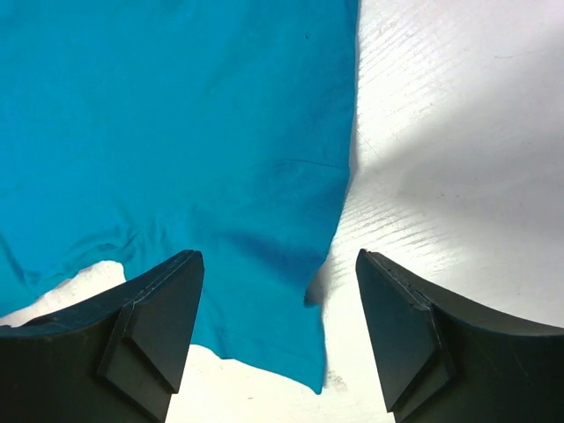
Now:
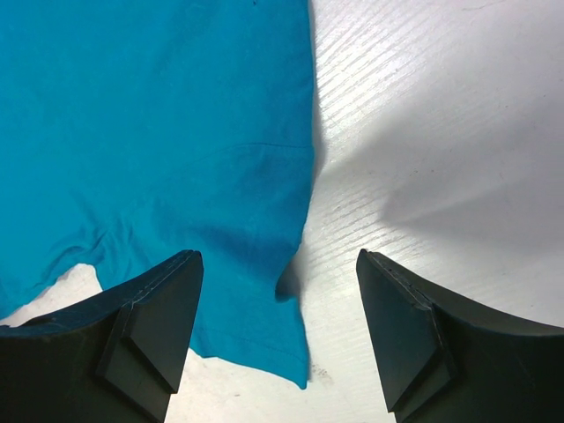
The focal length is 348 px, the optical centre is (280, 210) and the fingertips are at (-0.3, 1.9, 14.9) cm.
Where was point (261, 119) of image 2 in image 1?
[302, 139]
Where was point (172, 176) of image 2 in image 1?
[210, 185]
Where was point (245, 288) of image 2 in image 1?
[272, 294]
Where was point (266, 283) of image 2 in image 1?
[294, 290]
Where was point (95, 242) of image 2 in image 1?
[127, 241]
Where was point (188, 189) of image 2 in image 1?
[224, 197]
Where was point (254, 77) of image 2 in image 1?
[299, 101]
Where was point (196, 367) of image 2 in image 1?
[212, 369]
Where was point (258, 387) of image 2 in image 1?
[273, 390]
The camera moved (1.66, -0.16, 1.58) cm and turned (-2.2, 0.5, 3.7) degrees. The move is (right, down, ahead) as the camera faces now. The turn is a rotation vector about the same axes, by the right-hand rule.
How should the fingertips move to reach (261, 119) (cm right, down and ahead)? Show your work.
Same point in image 1: (302, 139)
Lens distortion: small
Without the rotation = (302, 139) rotated by (2.2, -0.5, -3.7) degrees = (294, 124)
Disparity in x = 294 - 261 = 33 px
Pixels from centre = 294 - 280 = 14 px
Depth = (focal length · move right - pixels from centre · move ahead) / disparity = (348 · 1.66 - 14 · 1.58) / 33 = (577.68 - 22.12) / 33 = 555.56 / 33 = 16.8 cm
Right of the camera = (x - centre x) · depth / focal length = (261 - 280) · 16.8 / 348 = -0.9 cm
Down from the camera = (y - centre y) · depth / focal length = (119 - 210) · 16.8 / 348 = -4.4 cm
Offset = (right, down, depth) - fingertips = (-0.9, -4.4, 16.8) - (-0.3, 1.9, 14.9) = (-0.6, -6.3, 1.9) cm
Between the fingers? no
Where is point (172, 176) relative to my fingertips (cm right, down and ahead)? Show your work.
Same point in image 1: (210, 185)
Lens distortion: small
Without the rotation = (210, 185) rotated by (2.2, -0.5, -3.7) degrees = (205, 176)
Disparity in x = 205 - 172 = 33 px
Pixels from centre = 205 - 280 = -75 px
Depth = (focal length · move right - pixels from centre · move ahead) / disparity = (348 · 1.66 - (-75) · 1.58) / 33 = (577.68 - (-118.5)) / 33 = 696.18 / 33 = 21.1 cm
Right of the camera = (x - centre x) · depth / focal length = (172 - 280) · 21.1 / 348 = -6.5 cm
Down from the camera = (y - centre y) · depth / focal length = (176 - 210) · 21.1 / 348 = -2.1 cm
Offset = (right, down, depth) - fingertips = (-6.5, -2.1, 21.1) - (-0.3, 1.9, 14.9) = (-6.2, -4.0, 6.2) cm
Between the fingers? no
